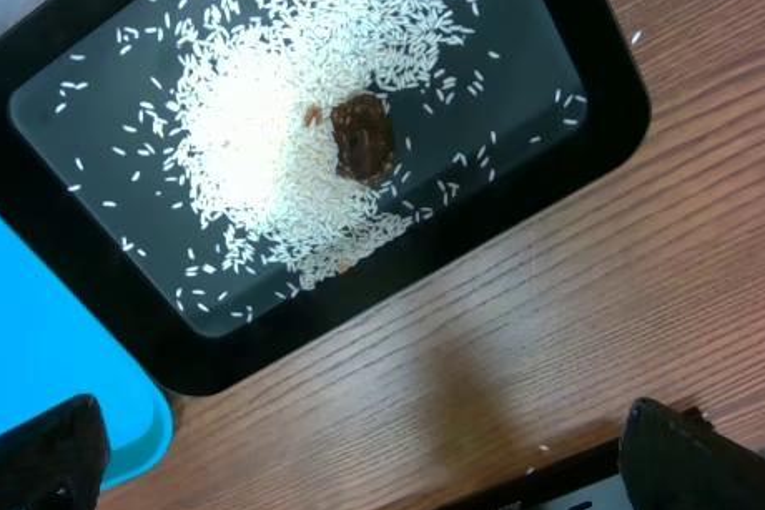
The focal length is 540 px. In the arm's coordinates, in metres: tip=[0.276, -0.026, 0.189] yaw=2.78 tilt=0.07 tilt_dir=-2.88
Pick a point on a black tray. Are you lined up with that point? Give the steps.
Black tray: at (32, 98)
Spot straight below the gripper: (341, 161)
Offset right in the picture ~ -0.149 m
Offset up in the picture ~ 0.029 m
Picture right, in the arm's axes = (cos(yaw), sin(yaw)) = (cos(2.78), sin(2.78)) = (-0.935, 0.354)
Picture up, in the arm's axes = (-sin(yaw), cos(yaw)) = (-0.354, -0.935)
Move = offset right * picture right + offset up * picture up = -0.149 * (-0.935, 0.354) + 0.029 * (-0.354, -0.935) = (0.129, -0.080) m
New position = tip + move = (0.276, -0.026) + (0.129, -0.080) = (0.405, -0.106) m
Length of the move = sqrt(0.129**2 + (-0.080)**2) = 0.152 m
Lined up (within 0.02 m)? 0.152 >= 0.02, so no
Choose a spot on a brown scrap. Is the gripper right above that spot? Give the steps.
Brown scrap: at (365, 135)
Spot straight below the gripper: (341, 161)
Offset right in the picture ~ 0.011 m
Offset up in the picture ~ 0.014 m
Picture right, in the arm's axes = (cos(yaw), sin(yaw)) = (cos(2.78), sin(2.78)) = (-0.935, 0.354)
Picture up, in the arm's axes = (-sin(yaw), cos(yaw)) = (-0.354, -0.935)
Move = offset right * picture right + offset up * picture up = 0.011 * (-0.935, 0.354) + 0.014 * (-0.354, -0.935) = (-0.015, -0.009) m
New position = tip + move = (0.276, -0.026) + (-0.015, -0.009) = (0.261, -0.035) m
Length of the move = sqrt((-0.015)**2 + (-0.009)**2) = 0.017 m
Lined up (within 0.02 m)? 0.017 < 0.02, so yes
